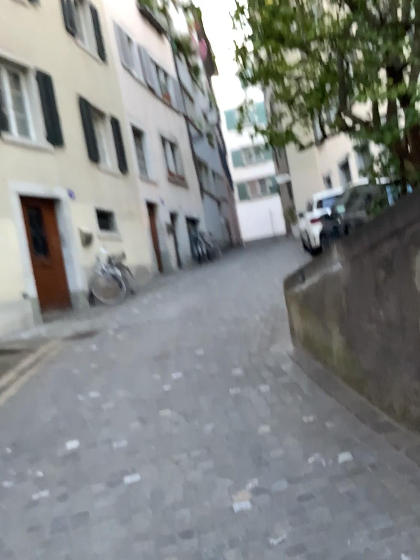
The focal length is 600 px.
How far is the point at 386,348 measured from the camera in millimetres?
3584

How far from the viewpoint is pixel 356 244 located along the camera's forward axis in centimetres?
404

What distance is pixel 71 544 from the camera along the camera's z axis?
292cm

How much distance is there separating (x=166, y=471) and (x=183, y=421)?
789mm

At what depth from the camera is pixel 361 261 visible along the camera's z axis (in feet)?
12.8

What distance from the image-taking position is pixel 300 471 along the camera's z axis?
3135 mm

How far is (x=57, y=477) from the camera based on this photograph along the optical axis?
3.69 meters

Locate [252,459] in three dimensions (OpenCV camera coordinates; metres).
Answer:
(0.24, 1.02, 3.40)

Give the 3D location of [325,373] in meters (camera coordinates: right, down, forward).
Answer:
(0.88, 0.71, 4.53)

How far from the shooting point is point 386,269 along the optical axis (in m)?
3.49

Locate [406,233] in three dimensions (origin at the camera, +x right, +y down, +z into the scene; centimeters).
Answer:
(105, -25, 319)

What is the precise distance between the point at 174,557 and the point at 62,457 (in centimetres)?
158

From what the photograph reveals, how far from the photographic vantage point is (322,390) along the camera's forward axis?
168 inches

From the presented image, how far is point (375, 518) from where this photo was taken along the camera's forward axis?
2582 mm
